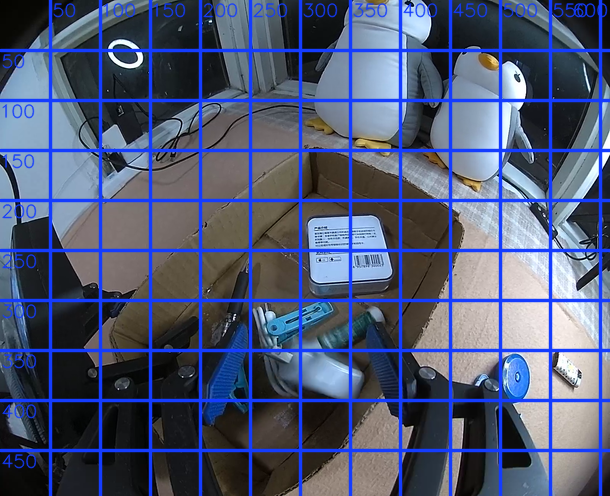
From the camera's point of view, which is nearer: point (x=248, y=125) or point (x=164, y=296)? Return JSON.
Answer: {"result": "point (x=164, y=296)"}
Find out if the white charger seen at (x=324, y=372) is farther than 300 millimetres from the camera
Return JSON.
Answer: {"result": false}
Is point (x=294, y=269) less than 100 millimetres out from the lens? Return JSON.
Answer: {"result": false}
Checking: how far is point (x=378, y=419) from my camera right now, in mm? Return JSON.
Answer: {"result_mm": 149}
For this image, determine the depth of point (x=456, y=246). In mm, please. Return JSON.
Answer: {"result_mm": 148}
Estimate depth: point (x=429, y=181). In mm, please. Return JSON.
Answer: {"result_mm": 276}
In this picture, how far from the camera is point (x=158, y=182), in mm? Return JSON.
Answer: {"result_mm": 316}
